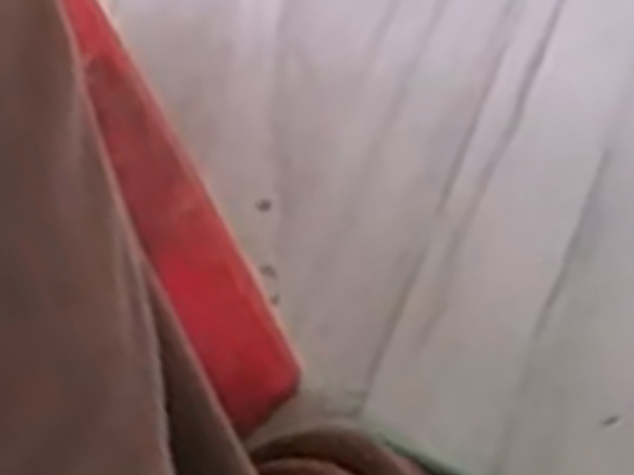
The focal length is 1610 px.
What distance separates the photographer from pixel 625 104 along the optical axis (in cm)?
81.1

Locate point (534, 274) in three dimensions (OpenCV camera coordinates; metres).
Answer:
(0.106, 0.018, 0.777)

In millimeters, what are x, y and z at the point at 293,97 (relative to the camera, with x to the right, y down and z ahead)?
(-11, -72, 830)

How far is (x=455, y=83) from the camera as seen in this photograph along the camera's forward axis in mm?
819

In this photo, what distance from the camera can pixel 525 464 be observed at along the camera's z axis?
2.382 feet

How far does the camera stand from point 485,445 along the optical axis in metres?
0.731

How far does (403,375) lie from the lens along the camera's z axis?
0.755 meters

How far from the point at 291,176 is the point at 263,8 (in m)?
0.097

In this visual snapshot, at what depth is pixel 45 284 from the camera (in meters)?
0.276

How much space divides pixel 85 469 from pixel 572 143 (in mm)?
575

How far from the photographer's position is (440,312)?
770 mm

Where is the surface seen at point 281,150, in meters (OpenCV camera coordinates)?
(-0.017, -0.044, 0.823)

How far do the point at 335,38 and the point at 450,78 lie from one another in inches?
2.53

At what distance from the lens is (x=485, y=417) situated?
73.8 centimetres

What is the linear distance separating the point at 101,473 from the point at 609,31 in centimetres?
60.7

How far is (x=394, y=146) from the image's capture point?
81.0cm

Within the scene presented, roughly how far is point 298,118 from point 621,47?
0.556 feet

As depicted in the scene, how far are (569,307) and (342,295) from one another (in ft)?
0.360
